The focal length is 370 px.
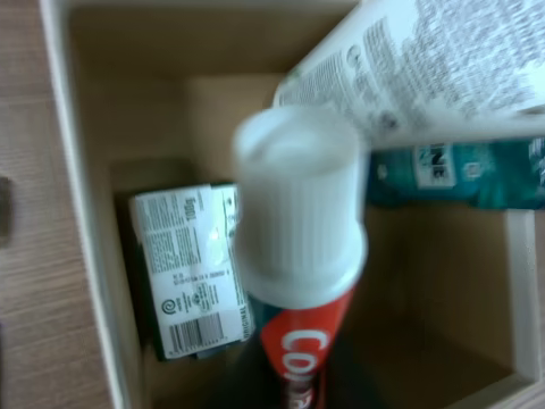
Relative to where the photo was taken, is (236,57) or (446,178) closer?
(446,178)

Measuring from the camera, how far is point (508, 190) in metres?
0.135

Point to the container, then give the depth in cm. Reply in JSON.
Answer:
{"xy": [98, 227], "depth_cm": 11.5}

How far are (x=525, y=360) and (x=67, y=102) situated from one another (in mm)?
226

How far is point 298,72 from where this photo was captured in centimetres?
16.8

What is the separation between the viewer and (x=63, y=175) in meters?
0.198

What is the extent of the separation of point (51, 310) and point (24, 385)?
1.55 inches

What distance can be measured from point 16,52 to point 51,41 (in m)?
0.111

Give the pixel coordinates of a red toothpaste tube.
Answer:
(301, 261)

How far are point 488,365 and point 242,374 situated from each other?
0.181 m

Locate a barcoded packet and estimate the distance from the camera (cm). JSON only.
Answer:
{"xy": [187, 273], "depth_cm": 19.0}

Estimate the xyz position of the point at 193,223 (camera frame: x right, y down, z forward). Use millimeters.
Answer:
(-40, 10, 191)

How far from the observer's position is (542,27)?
0.076 metres

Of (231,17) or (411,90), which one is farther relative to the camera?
(231,17)

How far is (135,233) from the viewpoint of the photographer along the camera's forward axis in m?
0.186

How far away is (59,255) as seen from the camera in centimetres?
19.9

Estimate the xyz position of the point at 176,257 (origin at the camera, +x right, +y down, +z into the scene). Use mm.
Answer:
(-48, 27, 189)

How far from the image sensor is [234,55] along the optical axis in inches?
7.19

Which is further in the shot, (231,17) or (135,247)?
(135,247)

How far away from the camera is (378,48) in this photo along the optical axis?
0.370ft
